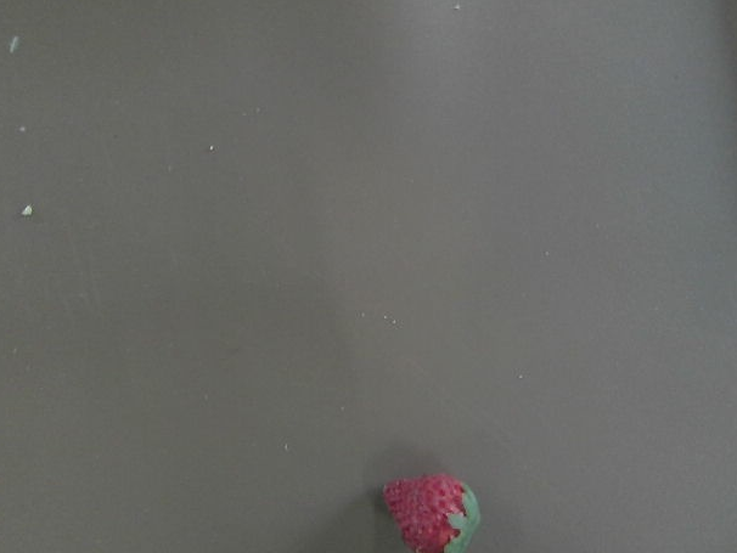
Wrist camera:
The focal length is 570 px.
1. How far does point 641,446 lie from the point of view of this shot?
0.23 m.
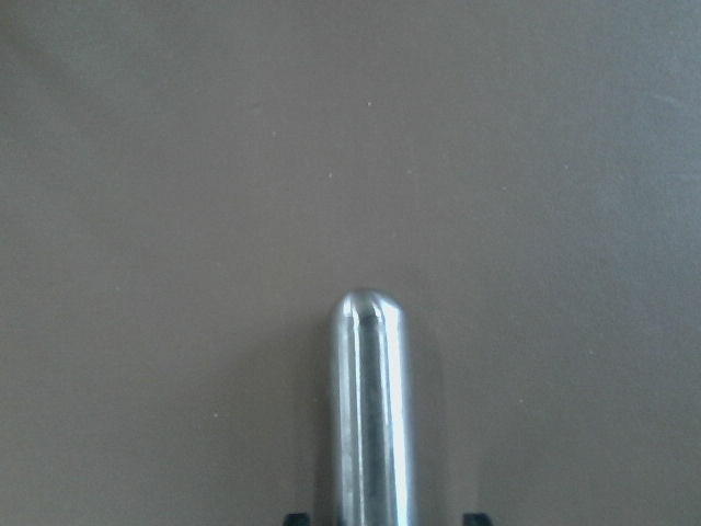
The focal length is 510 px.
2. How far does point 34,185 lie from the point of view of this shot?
0.17 m.
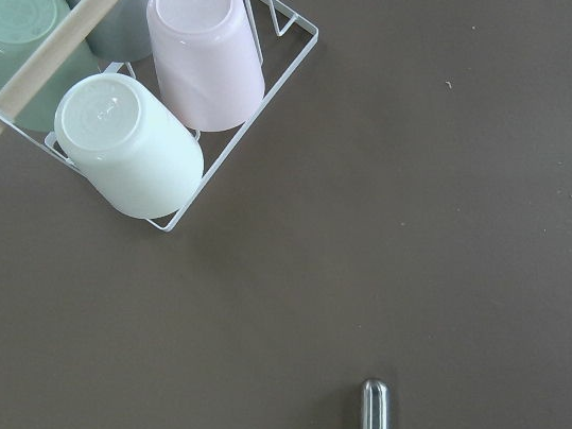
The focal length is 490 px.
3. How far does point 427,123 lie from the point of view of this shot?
0.45 m.
